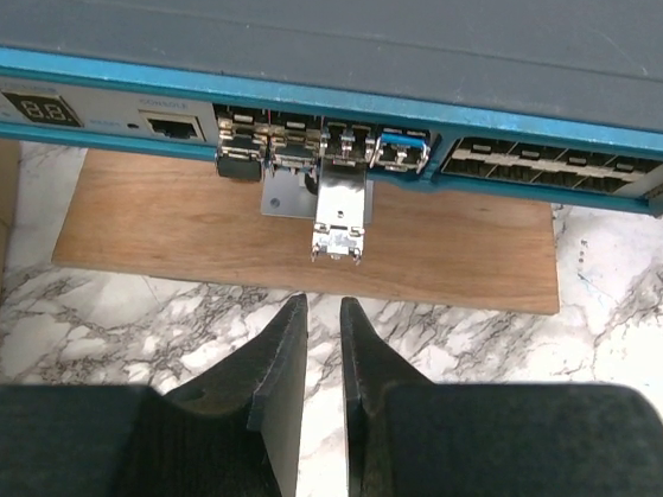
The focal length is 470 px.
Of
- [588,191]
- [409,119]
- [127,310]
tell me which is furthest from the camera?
[127,310]

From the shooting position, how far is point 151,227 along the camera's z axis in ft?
1.36

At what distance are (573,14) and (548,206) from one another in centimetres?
33.9

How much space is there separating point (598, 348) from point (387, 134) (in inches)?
14.82

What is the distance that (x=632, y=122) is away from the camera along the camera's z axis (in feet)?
0.38

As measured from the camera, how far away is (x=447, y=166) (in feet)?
0.47

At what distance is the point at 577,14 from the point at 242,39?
0.295 ft

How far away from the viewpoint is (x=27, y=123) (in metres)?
0.14

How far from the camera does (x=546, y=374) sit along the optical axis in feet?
1.28

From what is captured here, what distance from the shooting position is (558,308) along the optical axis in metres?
0.40

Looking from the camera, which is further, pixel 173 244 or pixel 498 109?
pixel 173 244

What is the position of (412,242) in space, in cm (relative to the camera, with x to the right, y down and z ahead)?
(7.2, -0.5, 41.5)

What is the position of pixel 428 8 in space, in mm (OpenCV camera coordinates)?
(26, -63, 120)

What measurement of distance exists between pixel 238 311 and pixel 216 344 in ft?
0.11

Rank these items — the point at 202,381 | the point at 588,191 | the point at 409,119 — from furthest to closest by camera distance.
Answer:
the point at 588,191 > the point at 409,119 > the point at 202,381

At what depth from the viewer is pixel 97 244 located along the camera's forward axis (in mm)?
406

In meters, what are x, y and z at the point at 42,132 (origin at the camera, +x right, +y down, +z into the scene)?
(-0.088, -0.035, 0.143)

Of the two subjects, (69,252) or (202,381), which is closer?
(202,381)

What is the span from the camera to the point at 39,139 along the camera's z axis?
0.14 meters

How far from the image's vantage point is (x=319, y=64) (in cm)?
11.3

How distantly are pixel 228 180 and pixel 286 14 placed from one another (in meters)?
0.33

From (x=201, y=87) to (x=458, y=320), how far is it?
34.3 cm

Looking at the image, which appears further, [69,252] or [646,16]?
[69,252]
